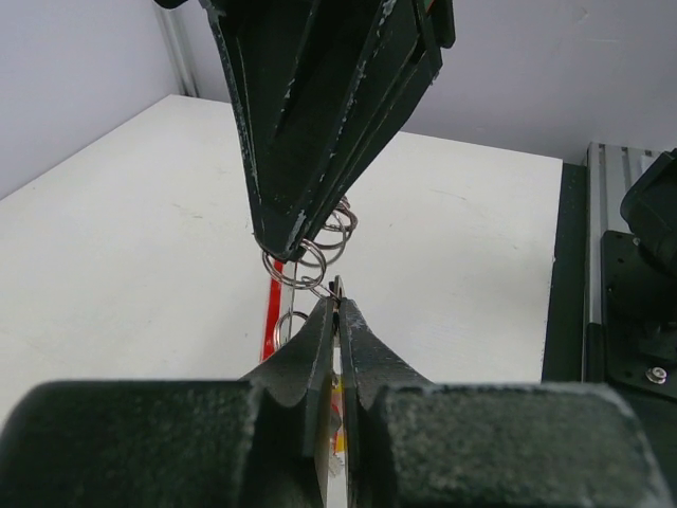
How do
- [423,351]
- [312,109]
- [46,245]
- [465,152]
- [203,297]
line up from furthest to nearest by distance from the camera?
[465,152], [46,245], [203,297], [423,351], [312,109]

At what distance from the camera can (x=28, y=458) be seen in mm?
31

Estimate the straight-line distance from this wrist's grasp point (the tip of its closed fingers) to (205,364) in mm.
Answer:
260

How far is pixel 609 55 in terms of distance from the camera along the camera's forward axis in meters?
0.520

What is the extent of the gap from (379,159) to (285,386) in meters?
0.543

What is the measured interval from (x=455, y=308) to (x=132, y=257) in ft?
1.170

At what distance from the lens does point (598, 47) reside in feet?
1.702

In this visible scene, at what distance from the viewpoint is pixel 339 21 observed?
4.59 inches

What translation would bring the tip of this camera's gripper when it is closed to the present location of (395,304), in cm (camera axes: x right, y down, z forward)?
(5.4, 2.5, 25.7)

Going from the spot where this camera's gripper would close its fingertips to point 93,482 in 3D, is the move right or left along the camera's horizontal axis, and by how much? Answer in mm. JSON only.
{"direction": "left", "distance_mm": 16}

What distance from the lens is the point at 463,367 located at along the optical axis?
355 mm

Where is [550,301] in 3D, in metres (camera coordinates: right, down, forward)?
(0.206, 0.040, 0.406)

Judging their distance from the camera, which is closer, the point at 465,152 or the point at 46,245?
the point at 46,245

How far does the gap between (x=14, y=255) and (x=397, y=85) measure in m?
0.535

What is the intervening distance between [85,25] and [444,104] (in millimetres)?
553

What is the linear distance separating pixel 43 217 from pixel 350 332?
0.574m

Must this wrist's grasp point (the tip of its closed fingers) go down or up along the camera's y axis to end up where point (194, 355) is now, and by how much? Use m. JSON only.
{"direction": "down", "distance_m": 0.069}

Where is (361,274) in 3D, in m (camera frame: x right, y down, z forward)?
(0.021, 0.015, 0.435)

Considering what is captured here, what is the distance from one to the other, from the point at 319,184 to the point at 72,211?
537mm

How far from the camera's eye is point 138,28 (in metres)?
0.689

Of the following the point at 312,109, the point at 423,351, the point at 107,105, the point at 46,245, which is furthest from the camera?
the point at 107,105

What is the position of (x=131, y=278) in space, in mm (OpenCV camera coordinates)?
(-226, 20, 445)

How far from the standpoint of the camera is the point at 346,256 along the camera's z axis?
17.90 inches

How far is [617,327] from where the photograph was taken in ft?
1.198

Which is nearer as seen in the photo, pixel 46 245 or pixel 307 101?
pixel 307 101

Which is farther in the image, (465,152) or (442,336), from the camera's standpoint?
(465,152)

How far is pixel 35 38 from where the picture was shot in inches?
21.96
